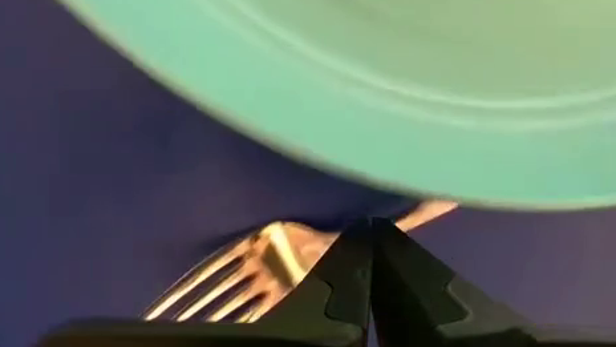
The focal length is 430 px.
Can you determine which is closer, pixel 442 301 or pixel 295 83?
pixel 442 301

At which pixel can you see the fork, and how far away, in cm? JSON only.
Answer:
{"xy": [231, 281], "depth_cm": 12.9}

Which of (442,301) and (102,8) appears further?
(102,8)

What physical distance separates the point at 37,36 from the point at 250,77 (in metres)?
0.056

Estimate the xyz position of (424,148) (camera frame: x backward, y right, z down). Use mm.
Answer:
(-113, 31, -7)

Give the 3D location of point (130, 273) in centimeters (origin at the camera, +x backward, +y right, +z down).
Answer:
(-13.4, -5.4, 3.0)

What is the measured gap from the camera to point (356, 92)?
0.112 m

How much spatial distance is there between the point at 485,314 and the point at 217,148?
0.269 feet

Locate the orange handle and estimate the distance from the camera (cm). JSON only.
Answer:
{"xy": [433, 210], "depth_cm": 12.9}

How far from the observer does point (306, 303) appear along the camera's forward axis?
0.064 meters

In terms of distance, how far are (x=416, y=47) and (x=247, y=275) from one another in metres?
0.080

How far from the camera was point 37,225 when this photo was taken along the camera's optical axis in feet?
0.417

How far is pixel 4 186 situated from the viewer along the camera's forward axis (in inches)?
4.84

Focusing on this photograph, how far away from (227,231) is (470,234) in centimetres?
7.5

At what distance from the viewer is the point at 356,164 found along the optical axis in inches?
4.25

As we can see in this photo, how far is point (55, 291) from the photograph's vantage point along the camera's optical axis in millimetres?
134

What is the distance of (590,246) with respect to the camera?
139mm

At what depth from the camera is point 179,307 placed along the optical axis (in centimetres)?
13.2

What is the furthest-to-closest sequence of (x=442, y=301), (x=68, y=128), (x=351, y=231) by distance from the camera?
(x=68, y=128)
(x=351, y=231)
(x=442, y=301)
